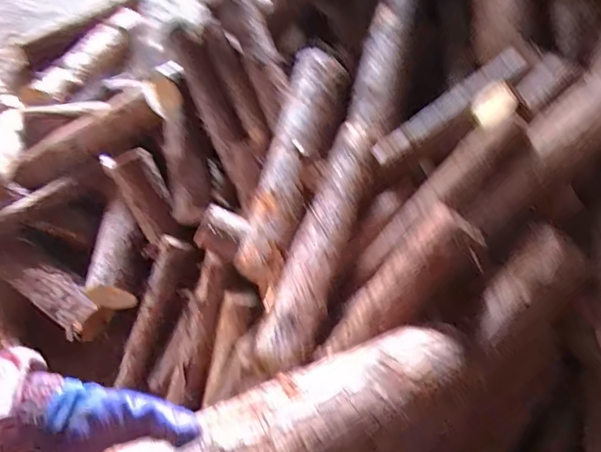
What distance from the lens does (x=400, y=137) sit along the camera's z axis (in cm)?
100.5

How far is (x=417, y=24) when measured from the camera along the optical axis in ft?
4.222

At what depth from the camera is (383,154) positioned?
1.006 metres

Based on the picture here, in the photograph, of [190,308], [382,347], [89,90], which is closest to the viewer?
[382,347]

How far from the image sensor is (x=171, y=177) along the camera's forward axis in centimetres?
118.6

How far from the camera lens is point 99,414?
40.3 cm

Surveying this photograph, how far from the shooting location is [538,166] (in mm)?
782

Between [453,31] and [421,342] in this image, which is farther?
[453,31]

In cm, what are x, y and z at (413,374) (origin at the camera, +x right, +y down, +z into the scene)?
(14.0, 18.4, 57.2)

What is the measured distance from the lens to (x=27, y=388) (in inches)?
15.78

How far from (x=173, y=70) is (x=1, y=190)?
2.287 ft

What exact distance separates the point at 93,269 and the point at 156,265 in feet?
0.540

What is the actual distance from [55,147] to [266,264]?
1002mm

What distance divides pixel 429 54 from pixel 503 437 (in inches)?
40.64

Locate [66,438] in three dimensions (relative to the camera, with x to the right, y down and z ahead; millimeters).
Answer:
(-196, 178, 386)

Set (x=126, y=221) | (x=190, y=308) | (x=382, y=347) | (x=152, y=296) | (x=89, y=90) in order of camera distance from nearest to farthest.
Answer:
1. (x=382, y=347)
2. (x=190, y=308)
3. (x=152, y=296)
4. (x=126, y=221)
5. (x=89, y=90)

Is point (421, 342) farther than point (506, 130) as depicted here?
No

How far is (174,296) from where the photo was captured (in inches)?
46.87

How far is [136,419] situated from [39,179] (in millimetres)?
1240

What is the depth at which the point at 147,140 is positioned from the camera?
4.107 feet

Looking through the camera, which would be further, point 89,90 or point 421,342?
point 89,90

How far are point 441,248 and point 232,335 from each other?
1.783ft

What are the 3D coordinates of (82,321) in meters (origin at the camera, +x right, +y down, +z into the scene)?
(-0.599, 0.262, 1.264)
